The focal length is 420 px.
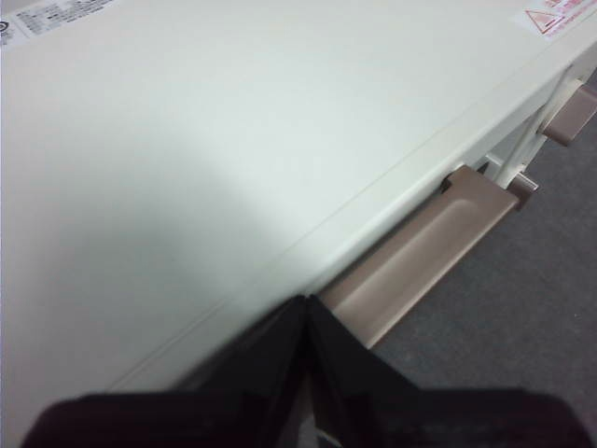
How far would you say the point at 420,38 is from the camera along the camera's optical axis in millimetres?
200

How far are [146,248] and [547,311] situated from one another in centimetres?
32.9

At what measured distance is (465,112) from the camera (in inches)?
6.88

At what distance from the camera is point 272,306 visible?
0.13 m

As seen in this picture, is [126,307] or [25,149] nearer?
[126,307]

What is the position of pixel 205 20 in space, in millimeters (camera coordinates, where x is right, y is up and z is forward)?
(-48, 99, 205)

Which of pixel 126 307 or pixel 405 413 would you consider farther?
pixel 126 307

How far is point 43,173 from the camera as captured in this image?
15.6 centimetres

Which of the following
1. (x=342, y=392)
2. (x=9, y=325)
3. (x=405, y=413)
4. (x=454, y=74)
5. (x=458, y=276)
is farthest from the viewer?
(x=458, y=276)

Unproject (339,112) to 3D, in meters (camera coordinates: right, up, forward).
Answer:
(0.014, 0.046, 0.173)

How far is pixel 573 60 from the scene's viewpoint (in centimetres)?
19.9

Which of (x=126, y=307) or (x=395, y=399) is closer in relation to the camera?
(x=395, y=399)

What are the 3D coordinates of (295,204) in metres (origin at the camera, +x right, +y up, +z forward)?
(-0.004, 0.007, 0.148)

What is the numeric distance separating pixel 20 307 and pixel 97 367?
0.03m

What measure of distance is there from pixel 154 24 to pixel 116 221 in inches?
4.42

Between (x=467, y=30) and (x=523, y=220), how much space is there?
24.3 centimetres

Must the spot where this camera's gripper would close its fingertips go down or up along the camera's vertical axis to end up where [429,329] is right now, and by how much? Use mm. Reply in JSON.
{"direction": "down", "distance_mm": 53}

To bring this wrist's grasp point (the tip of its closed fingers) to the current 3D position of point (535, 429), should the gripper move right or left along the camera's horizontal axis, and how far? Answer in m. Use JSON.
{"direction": "right", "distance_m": 0.027}

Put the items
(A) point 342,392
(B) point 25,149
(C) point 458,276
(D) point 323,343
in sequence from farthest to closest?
(C) point 458,276 > (B) point 25,149 > (D) point 323,343 > (A) point 342,392

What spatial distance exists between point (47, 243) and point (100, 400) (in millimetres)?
102

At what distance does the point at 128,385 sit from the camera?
0.12m

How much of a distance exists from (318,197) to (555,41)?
0.15 metres

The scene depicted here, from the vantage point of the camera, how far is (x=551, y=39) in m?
0.20

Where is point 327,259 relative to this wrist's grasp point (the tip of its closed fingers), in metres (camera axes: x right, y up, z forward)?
(0.006, 0.018, 0.014)

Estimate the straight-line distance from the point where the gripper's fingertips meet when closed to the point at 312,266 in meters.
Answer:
0.02

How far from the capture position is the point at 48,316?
0.414ft

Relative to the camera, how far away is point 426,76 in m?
0.19
